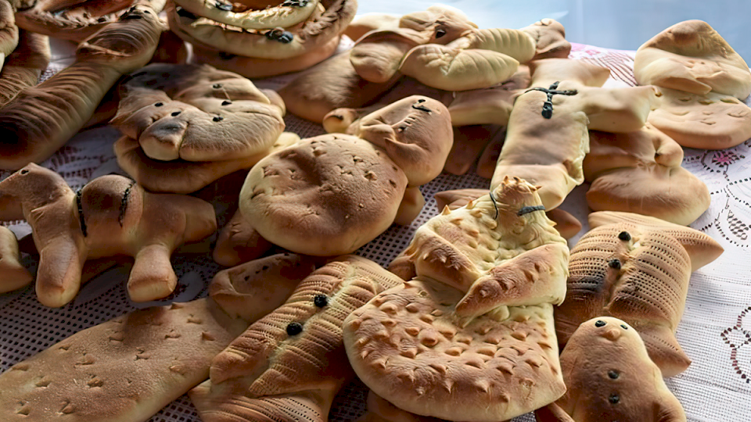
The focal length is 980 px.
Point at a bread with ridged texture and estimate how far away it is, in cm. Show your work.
Position in the image: (181, 168)
Endpoints: (123, 169), (299, 140)
Size in the image = √((299 − 123)² + (169 − 140)²) = 178 px
True size ≈ 14.0 cm
Depth = focal length × true size ÷ size in the image = 980 × 14.0 ÷ 178 = 77.1 cm
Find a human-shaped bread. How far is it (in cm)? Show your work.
Position in the image: (346, 180)
Endpoints: (217, 246), (450, 126)
Size in the image = √((450 − 217)² + (246 − 126)²) = 262 px
True size ≈ 19.7 cm
Depth = focal length × true size ÷ size in the image = 980 × 19.7 ÷ 262 = 73.7 cm
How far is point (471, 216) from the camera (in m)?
0.70
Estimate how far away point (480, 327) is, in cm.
64.7
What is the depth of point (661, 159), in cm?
80.6
